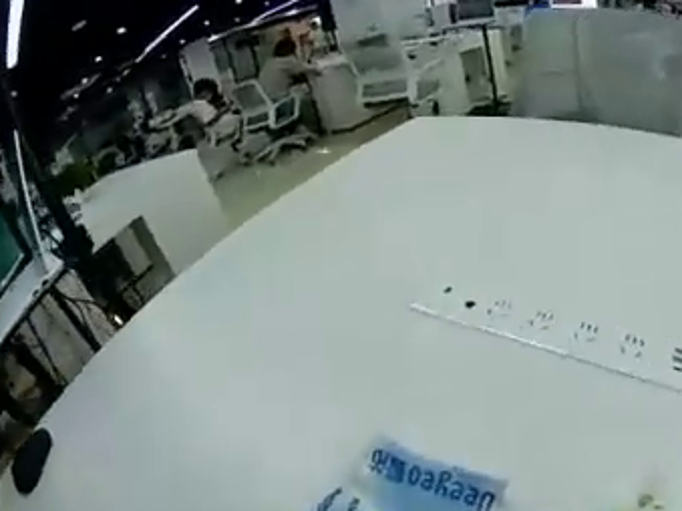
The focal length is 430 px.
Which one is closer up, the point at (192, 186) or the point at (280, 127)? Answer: Pretty sure it's the point at (192, 186).
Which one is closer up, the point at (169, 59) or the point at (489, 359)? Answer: Pretty sure it's the point at (489, 359).
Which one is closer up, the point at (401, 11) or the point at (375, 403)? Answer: Pretty sure it's the point at (375, 403).
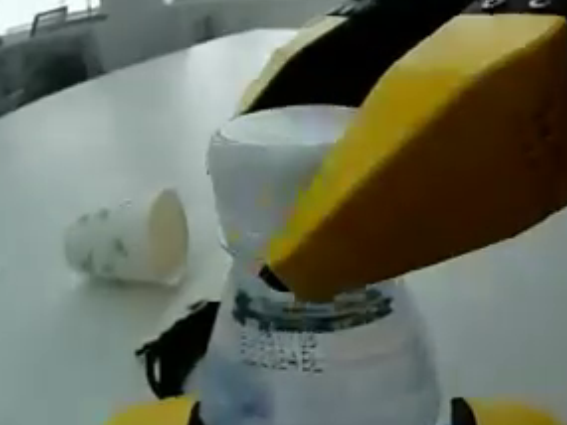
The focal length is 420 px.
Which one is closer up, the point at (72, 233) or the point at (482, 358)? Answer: Pretty sure it's the point at (482, 358).
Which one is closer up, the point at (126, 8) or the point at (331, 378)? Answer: Pretty sure it's the point at (331, 378).
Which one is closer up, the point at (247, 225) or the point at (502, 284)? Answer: Pretty sure it's the point at (247, 225).
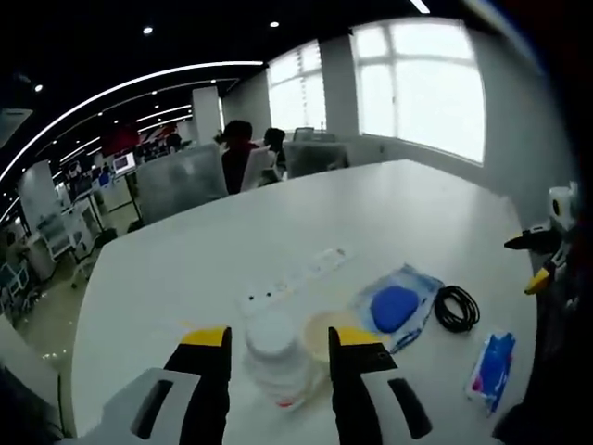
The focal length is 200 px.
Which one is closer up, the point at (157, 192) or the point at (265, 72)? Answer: Pretty sure it's the point at (157, 192).
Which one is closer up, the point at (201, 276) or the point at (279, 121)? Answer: Pretty sure it's the point at (201, 276).
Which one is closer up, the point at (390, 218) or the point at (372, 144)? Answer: Pretty sure it's the point at (390, 218).
